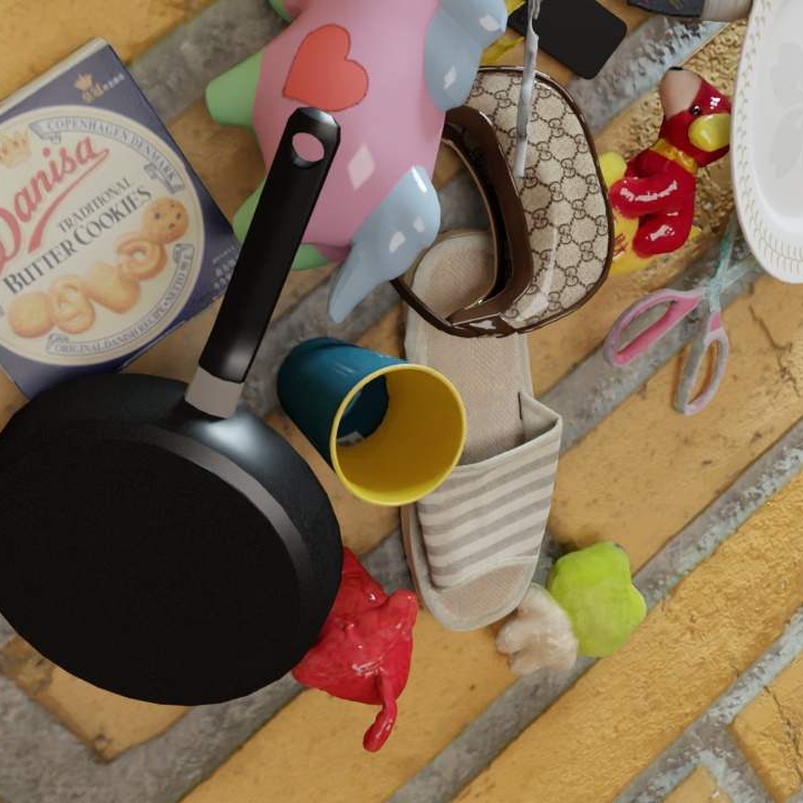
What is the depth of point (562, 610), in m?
0.721
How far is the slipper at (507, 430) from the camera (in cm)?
66.7
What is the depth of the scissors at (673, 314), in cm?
71.6
